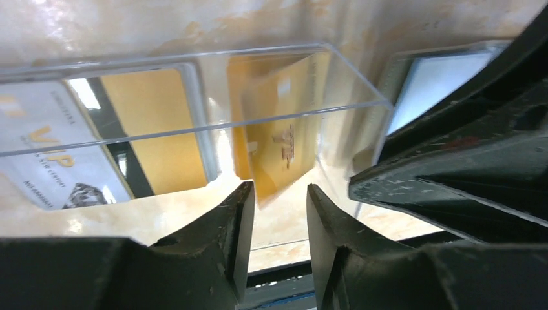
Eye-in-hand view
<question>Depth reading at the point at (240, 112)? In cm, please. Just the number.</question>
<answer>15.2</answer>
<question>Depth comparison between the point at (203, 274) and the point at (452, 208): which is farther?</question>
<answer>point at (452, 208)</answer>
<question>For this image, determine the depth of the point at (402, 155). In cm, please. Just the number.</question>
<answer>12.0</answer>
